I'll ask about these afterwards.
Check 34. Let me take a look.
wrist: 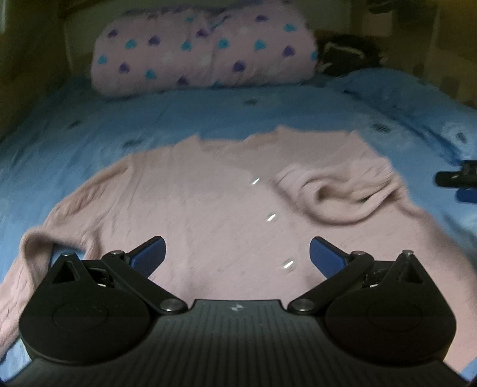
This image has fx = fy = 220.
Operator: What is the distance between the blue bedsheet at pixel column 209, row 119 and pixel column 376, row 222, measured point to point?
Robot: Roughly 41.9 cm.
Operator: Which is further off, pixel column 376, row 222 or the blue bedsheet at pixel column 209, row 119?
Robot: the blue bedsheet at pixel column 209, row 119
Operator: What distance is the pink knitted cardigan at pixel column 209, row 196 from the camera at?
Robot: Estimated at 28.8 cm.
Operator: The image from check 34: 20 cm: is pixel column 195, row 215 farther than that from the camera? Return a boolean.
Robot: True
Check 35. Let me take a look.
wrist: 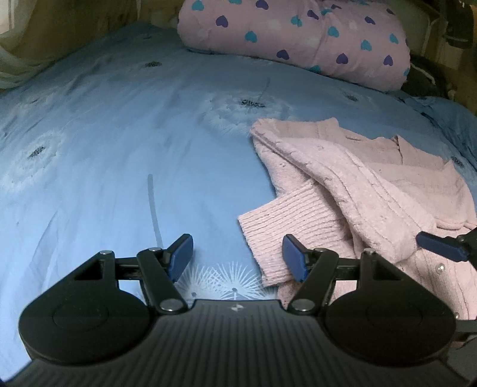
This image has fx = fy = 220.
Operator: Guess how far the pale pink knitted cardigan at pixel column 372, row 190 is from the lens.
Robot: 17.8 cm.
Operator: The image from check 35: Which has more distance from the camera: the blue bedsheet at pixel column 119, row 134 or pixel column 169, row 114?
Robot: Probably pixel column 169, row 114.
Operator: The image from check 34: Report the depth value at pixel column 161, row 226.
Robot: Pixel column 161, row 226 sits about 24.9 cm away.
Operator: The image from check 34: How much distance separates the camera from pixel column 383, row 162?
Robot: That's 25.2 cm.
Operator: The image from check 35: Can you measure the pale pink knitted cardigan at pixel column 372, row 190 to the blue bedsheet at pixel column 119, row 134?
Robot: I'd say 32.5 cm.
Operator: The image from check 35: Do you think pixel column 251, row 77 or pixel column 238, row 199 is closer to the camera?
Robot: Going with pixel column 238, row 199.
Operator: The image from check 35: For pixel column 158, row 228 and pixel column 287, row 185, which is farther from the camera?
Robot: Farther: pixel column 287, row 185
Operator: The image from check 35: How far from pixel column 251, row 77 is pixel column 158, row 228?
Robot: It's about 46.1 cm.
